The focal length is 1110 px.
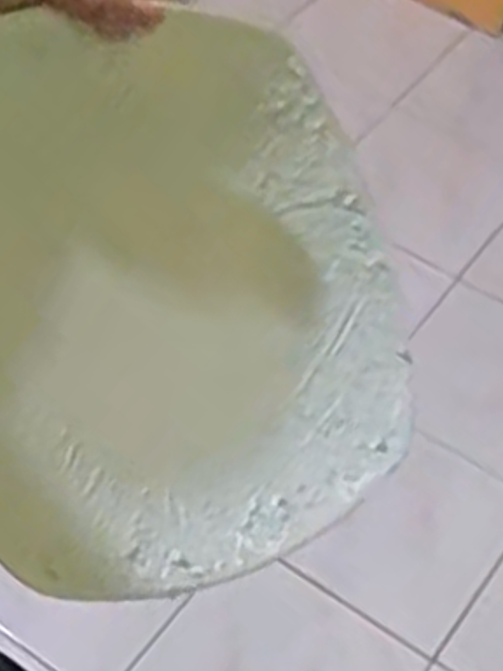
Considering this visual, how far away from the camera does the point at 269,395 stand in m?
0.489

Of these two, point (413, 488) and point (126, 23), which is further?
point (413, 488)

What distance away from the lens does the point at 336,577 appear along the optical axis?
1442mm

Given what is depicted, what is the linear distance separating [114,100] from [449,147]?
1446 millimetres

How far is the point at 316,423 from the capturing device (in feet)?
1.613

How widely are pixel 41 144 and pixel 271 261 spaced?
115 millimetres

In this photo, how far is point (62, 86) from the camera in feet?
1.498

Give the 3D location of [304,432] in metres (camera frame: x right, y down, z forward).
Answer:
(0.023, 0.043, 0.489)

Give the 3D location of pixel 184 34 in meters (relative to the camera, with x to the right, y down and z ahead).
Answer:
(-0.028, -0.124, 0.483)

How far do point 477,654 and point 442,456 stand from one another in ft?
0.993

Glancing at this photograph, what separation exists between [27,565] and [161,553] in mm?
61

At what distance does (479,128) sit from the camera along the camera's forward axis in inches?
75.00

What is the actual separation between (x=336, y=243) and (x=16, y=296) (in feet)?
0.506

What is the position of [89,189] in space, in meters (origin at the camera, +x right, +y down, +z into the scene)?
(-0.067, -0.059, 0.467)

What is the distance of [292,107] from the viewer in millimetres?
508

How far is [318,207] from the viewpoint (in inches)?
20.34

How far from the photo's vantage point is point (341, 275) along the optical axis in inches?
20.29

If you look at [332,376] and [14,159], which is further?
[332,376]

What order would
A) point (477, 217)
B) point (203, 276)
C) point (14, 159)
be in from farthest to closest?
1. point (477, 217)
2. point (203, 276)
3. point (14, 159)

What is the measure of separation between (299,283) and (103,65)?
0.412ft

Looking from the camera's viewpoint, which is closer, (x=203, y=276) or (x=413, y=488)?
(x=203, y=276)

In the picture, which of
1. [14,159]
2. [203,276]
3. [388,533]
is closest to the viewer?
[14,159]

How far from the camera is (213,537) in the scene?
453 mm
